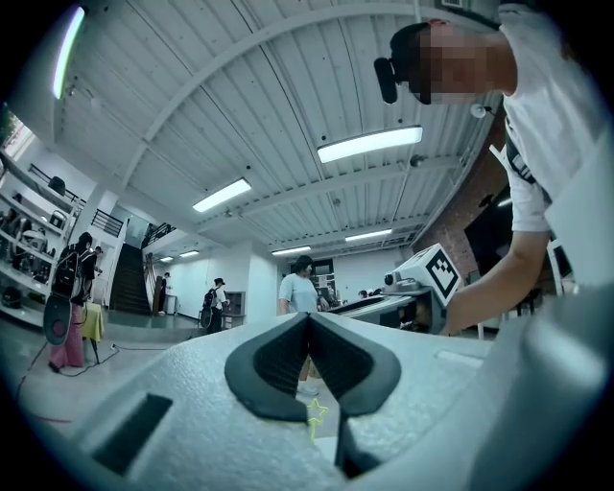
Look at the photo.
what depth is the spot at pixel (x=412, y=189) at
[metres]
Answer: 2.627 m
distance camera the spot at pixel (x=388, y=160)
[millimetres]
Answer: 2000 mm
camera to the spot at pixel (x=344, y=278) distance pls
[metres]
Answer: 4.733 m
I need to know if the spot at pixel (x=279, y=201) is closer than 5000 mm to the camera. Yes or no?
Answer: Yes
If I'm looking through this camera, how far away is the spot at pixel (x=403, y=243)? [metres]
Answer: 4.524 m
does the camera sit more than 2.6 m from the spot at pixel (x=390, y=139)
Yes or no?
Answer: No
